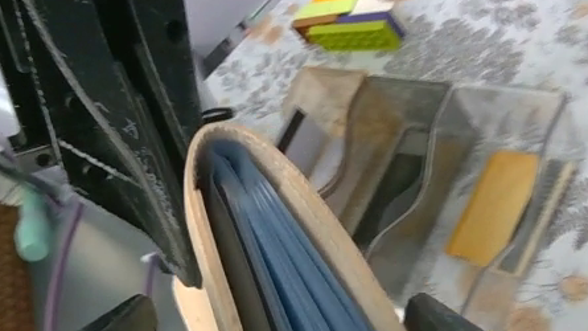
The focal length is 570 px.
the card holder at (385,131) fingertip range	36.6 centimetres
